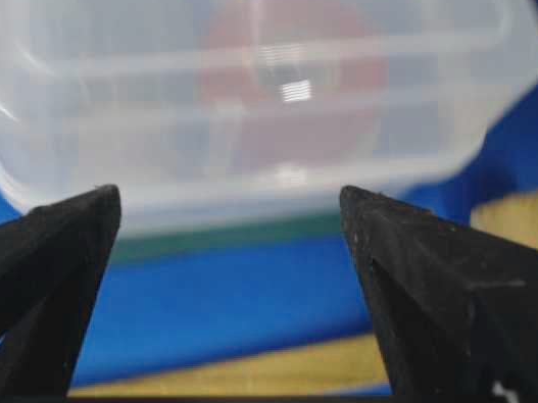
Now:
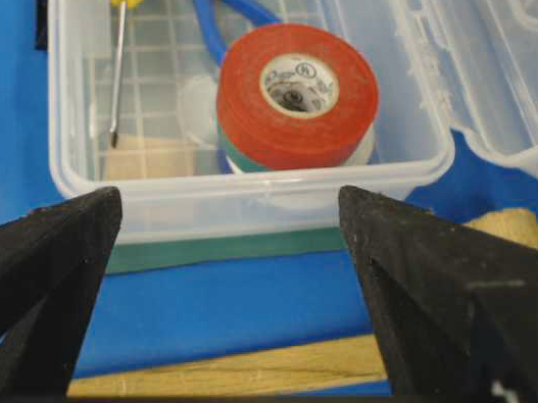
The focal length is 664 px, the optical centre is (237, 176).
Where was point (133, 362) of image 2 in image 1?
[118, 367]
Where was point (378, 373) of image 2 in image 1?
[378, 377]
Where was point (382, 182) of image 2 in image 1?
[391, 177]
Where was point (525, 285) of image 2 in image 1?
on the gripper
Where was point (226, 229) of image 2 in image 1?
[217, 218]
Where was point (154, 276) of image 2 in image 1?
[140, 270]
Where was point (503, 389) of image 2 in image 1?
on the gripper
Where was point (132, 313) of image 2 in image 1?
[116, 312]
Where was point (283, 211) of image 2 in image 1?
[280, 202]
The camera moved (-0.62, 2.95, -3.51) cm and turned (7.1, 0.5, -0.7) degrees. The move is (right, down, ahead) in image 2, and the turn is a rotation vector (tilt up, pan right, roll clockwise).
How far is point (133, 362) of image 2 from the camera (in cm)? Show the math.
In image 1: (118, 367)
Lens distortion: small
Corrected for the turn = (118, 367) rotated by (-7.1, -0.5, 0.7) degrees = (104, 459)
Shift in y = 459 − 362 = 97 px
Pixels from centre = 459 − 176 = 283 px
Depth = (focal length × move down − pixels from centre × move ahead) / shift = (664 × 2.95 − 283 × (-3.51)) / 97 = (1958.8 − (-993.33)) / 97 = 2952.13 / 97 = 30.4 cm
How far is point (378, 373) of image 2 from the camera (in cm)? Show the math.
In image 1: (378, 377)
Lens distortion: small
Corrected for the turn = (378, 377) rotated by (-7.1, -0.5, 0.7) degrees = (375, 472)
Shift in y = 472 − 373 = 99 px
Pixels from centre = 472 − 176 = 296 px
Depth = (focal length × move down − pixels from centre × move ahead) / shift = (664 × 2.95 − 296 × (-3.51)) / 99 = (1958.8 − (-1038.96)) / 99 = 2997.76 / 99 = 30.3 cm
